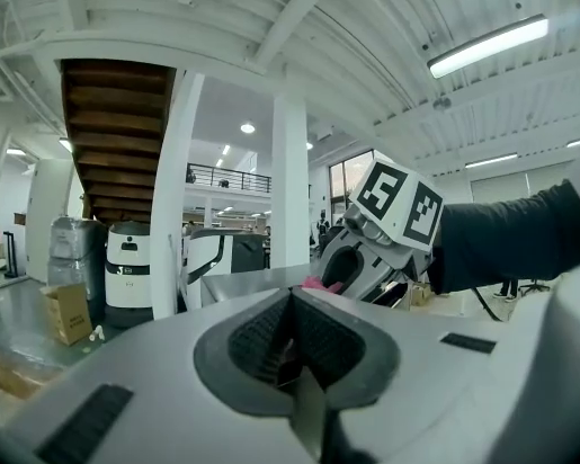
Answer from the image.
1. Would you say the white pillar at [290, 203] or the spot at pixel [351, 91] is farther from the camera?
The spot at pixel [351, 91]
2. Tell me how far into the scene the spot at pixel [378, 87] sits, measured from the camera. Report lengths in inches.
54.3 inches
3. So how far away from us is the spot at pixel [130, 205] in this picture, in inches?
78.5 inches
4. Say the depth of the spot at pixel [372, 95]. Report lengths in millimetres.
1529 millimetres
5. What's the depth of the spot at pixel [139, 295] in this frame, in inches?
52.2 inches
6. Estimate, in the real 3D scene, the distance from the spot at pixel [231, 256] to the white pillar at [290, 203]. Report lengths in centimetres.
70.2 centimetres
